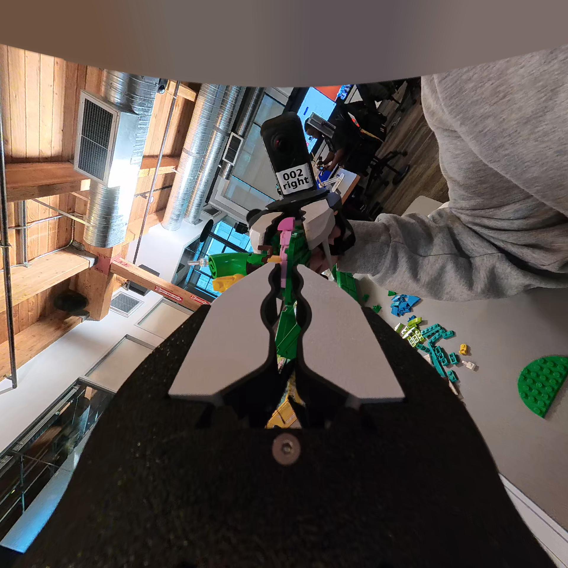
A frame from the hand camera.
As far as I can tell, the grey table at x=507, y=322 is 29.9 cm from the camera.
Seen from the camera, the green half-round plate at x=542, y=384 lies at a depth of 24.0 cm.
Pixel x=287, y=187 appears at a camera distance of 29.3 cm.
Measured from the camera, the closer of pixel x=36, y=116 and pixel x=420, y=365 is pixel x=420, y=365.
Pixel x=124, y=388 has a depth from the camera of 6.5 cm.
The depth of pixel x=8, y=210 is 243.6 cm.
The distance from the camera to pixel x=174, y=98 is 318.4 cm.
